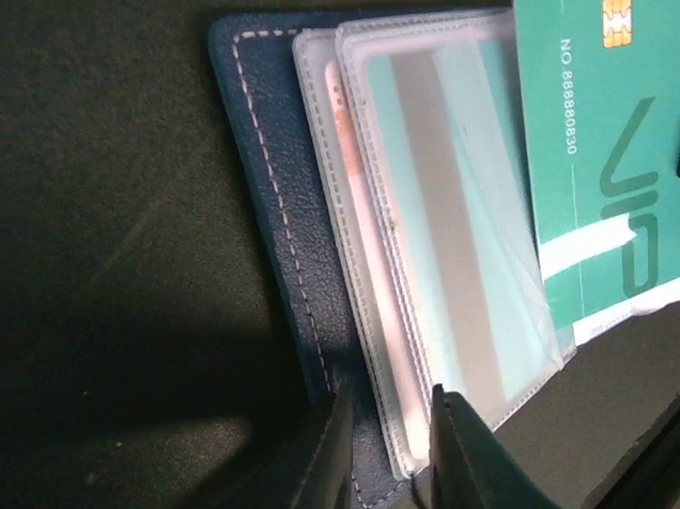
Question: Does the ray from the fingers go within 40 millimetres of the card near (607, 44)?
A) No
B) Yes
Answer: A) No

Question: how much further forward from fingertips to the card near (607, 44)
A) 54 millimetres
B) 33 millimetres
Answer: A) 54 millimetres

